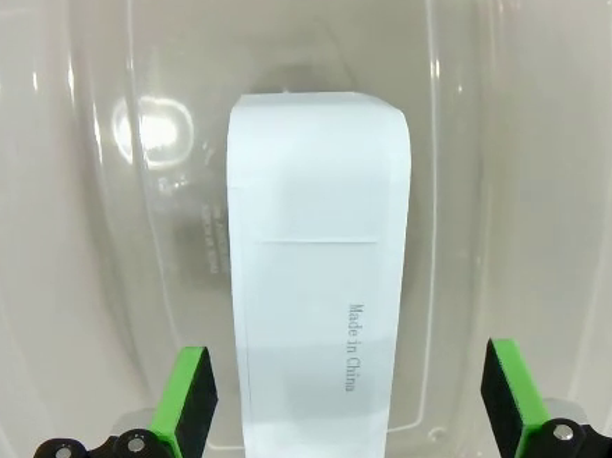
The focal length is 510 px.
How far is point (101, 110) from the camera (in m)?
0.18
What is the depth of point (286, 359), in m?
0.14
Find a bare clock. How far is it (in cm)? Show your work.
Position in the image: (317, 286)
Edge pixels: (232, 289), (400, 289)
Span in the image = 400 - 232 = 168 px
True span ≈ 4.5 cm
Distance = focal length · true span / span in the image = 510 · 4.5 / 168 = 13.7 cm
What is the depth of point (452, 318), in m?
0.23
